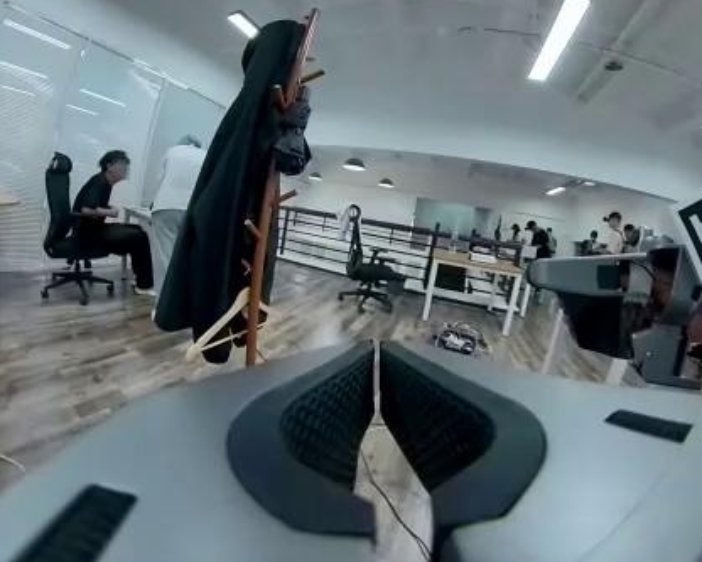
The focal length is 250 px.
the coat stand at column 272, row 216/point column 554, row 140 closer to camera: coat stand at column 272, row 216
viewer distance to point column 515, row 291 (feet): 8
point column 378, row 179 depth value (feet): 16
